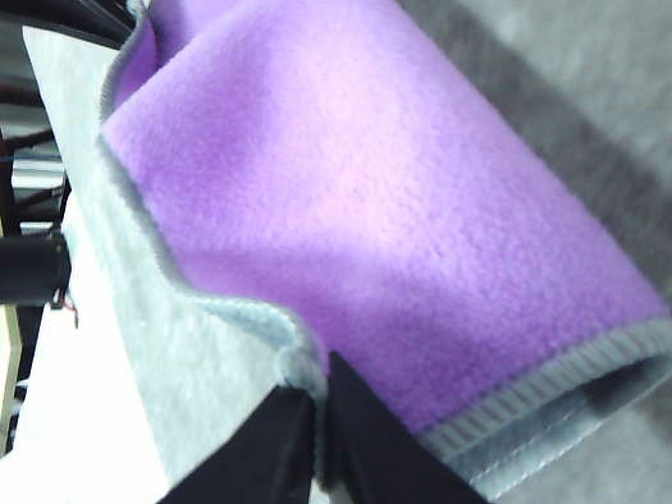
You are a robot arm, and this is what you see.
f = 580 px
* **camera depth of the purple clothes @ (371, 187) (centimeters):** 14.9
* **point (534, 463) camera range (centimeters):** 12.7
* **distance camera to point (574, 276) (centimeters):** 11.9
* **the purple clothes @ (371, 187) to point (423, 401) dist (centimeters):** 5.6
